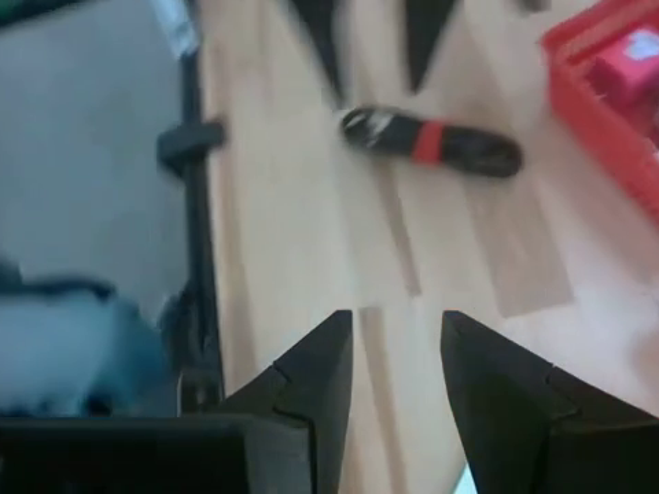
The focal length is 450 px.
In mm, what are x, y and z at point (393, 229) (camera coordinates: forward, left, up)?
(301, -44, 12)

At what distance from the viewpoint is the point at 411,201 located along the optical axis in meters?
0.305

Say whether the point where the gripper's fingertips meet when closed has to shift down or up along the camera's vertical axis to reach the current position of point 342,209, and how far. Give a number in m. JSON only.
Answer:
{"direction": "up", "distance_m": 0.046}

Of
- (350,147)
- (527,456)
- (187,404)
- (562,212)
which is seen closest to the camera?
(527,456)

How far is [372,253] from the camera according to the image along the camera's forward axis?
0.299 m

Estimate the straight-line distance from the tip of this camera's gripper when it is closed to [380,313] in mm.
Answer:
178

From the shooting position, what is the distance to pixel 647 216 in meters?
0.262

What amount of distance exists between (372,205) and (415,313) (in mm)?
82

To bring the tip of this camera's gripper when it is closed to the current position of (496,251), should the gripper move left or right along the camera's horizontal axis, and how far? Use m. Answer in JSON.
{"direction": "right", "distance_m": 0.090}

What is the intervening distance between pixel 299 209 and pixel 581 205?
0.189 metres

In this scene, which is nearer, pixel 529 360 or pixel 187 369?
pixel 529 360

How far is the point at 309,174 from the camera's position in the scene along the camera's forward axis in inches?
13.04

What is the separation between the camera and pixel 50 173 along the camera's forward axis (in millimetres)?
1317

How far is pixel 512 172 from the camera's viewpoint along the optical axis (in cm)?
28.7

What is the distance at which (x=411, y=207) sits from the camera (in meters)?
0.303

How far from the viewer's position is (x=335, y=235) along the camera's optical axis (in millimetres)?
310

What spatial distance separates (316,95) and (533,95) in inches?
6.42

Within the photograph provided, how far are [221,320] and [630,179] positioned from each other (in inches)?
10.94

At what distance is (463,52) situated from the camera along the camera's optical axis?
0.335 meters

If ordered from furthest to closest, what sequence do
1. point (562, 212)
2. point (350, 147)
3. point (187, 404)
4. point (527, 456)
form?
point (350, 147) → point (562, 212) → point (187, 404) → point (527, 456)

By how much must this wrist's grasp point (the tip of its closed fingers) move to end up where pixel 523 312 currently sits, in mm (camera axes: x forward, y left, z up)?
(155, -101, -21)

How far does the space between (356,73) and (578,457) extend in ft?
1.128

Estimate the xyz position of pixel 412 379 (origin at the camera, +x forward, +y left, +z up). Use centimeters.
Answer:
(26.6, -5.1, -8.0)

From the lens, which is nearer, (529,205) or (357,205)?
(529,205)

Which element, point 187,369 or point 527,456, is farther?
point 187,369

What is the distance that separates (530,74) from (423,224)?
140 mm

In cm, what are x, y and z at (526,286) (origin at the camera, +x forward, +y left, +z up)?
(26.7, -12.2, -2.4)
